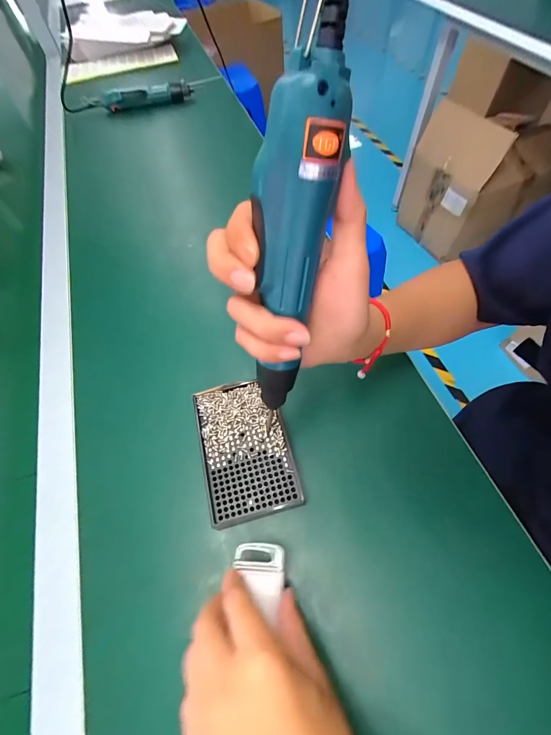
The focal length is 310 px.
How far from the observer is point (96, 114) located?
73.6cm

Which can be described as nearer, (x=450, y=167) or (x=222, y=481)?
(x=222, y=481)

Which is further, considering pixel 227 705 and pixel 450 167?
pixel 450 167

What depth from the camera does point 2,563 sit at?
55.0cm

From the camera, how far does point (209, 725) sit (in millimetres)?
162

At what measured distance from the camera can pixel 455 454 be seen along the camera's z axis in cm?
33.3

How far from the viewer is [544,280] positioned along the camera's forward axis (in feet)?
0.880

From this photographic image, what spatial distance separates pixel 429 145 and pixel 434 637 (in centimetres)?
134.5

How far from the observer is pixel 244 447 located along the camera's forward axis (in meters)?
0.327

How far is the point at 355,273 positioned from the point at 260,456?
207 millimetres

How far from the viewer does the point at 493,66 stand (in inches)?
43.93

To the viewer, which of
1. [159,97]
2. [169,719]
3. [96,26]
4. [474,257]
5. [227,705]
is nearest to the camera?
[227,705]

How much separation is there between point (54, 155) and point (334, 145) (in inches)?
35.53

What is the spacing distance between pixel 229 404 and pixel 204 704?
0.752 feet

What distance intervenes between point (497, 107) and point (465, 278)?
1381 millimetres

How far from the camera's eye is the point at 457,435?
33.8 cm

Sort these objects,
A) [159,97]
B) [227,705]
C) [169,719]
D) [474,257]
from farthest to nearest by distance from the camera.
[159,97] > [474,257] > [169,719] > [227,705]

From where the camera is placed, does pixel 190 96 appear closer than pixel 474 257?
No

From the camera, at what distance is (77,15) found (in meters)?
0.929

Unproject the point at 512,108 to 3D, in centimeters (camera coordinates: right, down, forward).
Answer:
(89.8, -98.0, 119.2)

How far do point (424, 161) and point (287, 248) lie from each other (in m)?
1.271

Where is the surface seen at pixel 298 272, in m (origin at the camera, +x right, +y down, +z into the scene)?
(0.013, -0.055, 0.182)

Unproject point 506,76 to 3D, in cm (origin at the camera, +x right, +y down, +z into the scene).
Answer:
(80.5, -101.4, 109.7)
